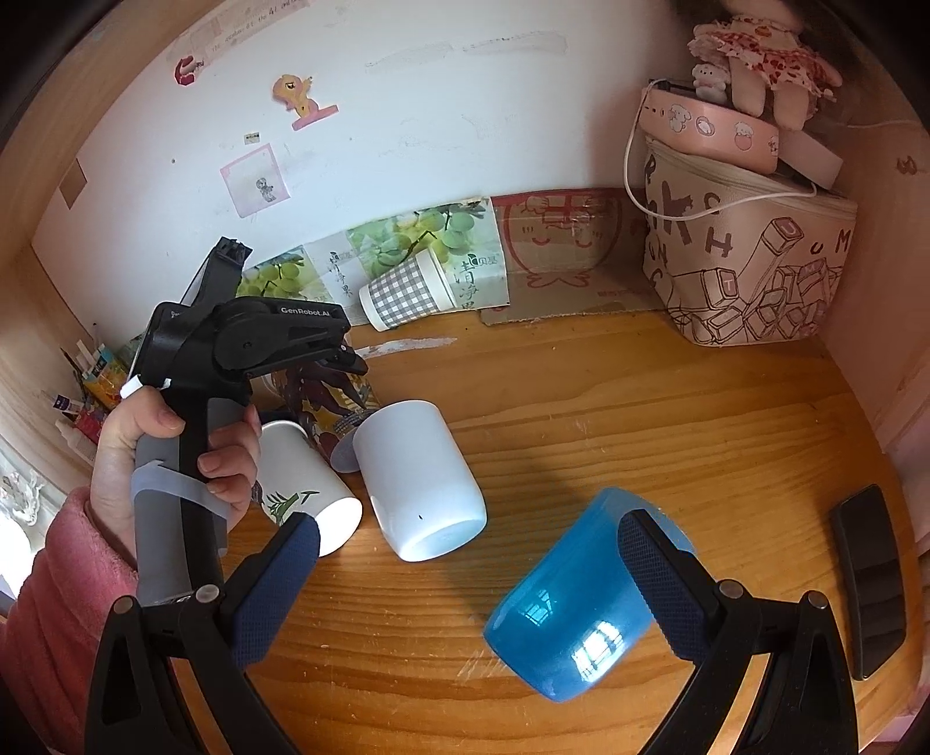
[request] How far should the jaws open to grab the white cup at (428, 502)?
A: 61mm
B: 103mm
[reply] A
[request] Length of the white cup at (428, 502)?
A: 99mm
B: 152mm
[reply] A
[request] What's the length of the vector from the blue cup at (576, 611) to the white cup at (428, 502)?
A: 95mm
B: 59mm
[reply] A
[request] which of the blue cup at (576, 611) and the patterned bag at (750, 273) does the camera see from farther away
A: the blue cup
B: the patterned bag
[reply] B
